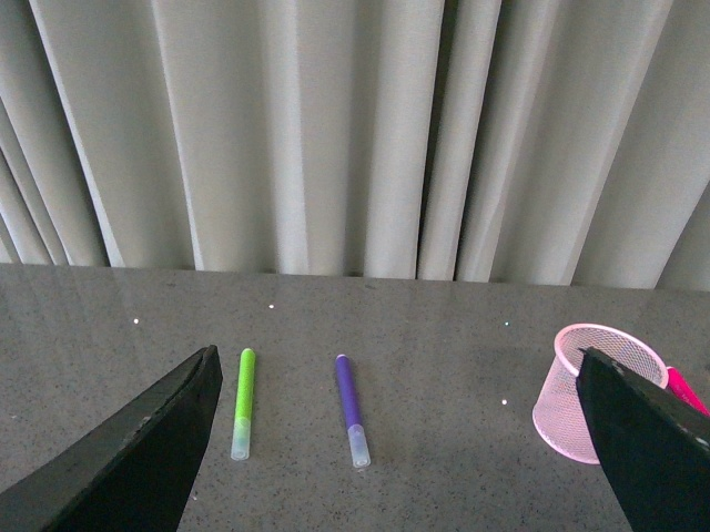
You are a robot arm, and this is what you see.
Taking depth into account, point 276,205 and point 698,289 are sixty-six centimetres apart.
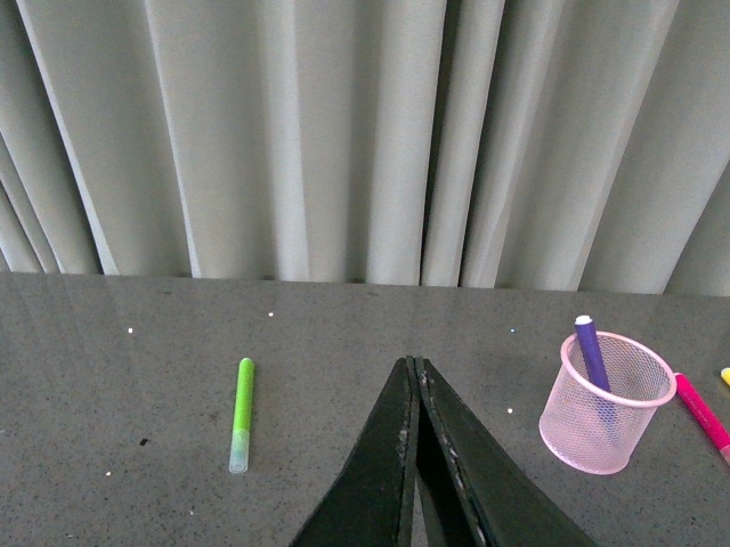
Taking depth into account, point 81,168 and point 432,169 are forty-three centimetres apart.
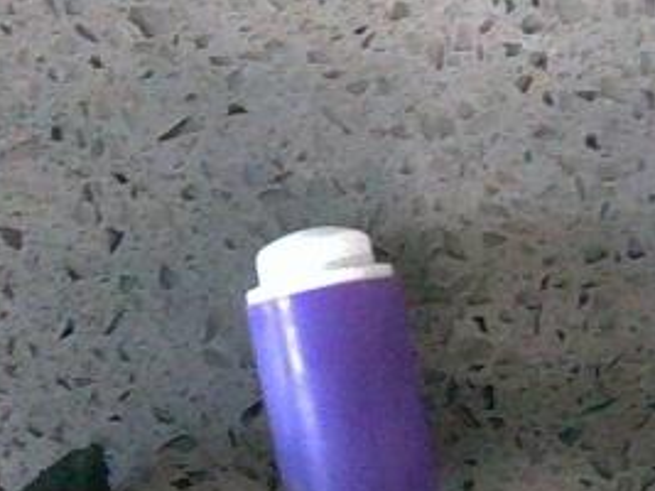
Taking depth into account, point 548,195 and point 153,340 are four centimetres apart.
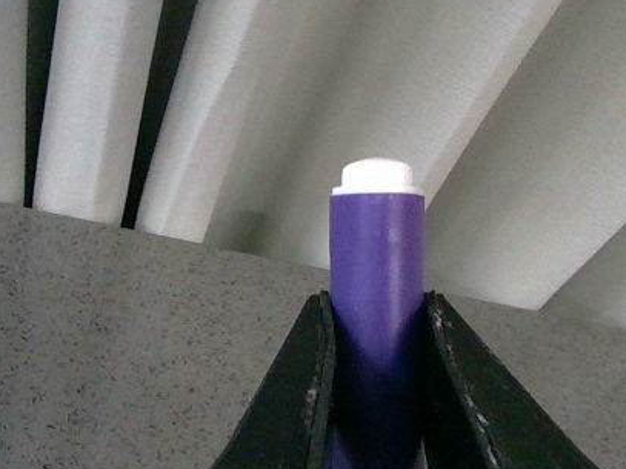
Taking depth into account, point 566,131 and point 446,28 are eleven centimetres apart.
